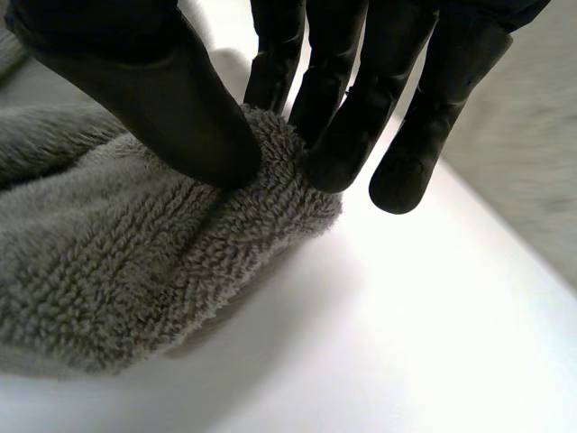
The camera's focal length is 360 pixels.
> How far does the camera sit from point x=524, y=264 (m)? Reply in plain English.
Point x=524, y=264 appears at a camera distance of 0.504 m.
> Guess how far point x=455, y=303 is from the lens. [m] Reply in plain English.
In this image, the depth of point x=455, y=303 is roughly 0.395 m.
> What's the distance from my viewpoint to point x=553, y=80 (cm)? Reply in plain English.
From the viewpoint of this photo, point x=553, y=80 is 50.2 cm away.
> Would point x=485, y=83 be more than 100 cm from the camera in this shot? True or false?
false
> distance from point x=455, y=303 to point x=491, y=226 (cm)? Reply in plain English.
Point x=491, y=226 lies at a distance from point x=455, y=303 of about 20.4 cm.
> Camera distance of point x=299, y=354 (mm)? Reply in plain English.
Looking through the camera, point x=299, y=354 is about 300 mm away.
